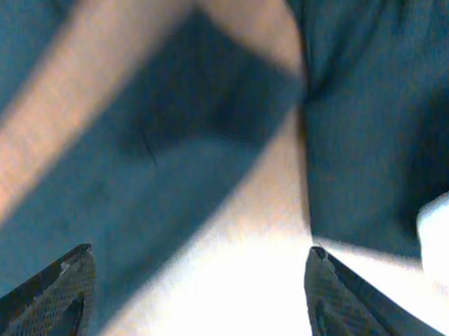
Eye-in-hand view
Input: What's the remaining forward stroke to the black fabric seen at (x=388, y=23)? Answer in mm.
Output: About 94mm.
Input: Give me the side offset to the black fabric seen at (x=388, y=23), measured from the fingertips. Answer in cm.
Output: 8.8cm right, roughly.
